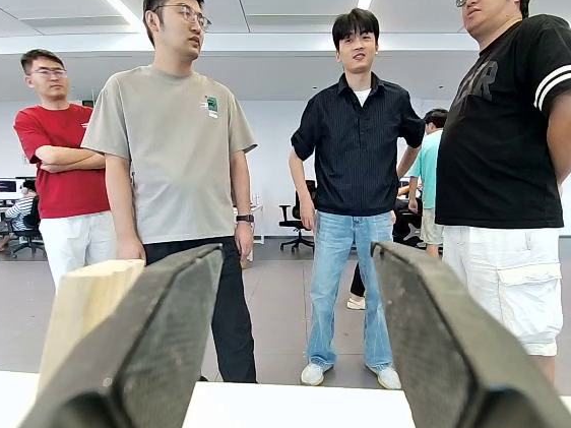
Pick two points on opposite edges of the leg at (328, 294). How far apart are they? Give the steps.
Actual size ≈ 76.8 cm
Edges: (322, 368), (336, 214)
Size in the image = √((336 − 322)² + (368 − 214)²) = 155 px
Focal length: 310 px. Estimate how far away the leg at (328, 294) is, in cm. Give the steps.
Distance = focal length × actual size / size in the image = 310 × 76.8 / 155 = 153.6 cm
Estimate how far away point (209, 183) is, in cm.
102.3
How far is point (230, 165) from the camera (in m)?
1.123
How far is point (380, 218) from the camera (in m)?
1.395
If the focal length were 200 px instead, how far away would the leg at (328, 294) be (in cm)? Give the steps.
Distance = focal length × actual size / size in the image = 200 × 76.8 / 155 = 99.1 cm
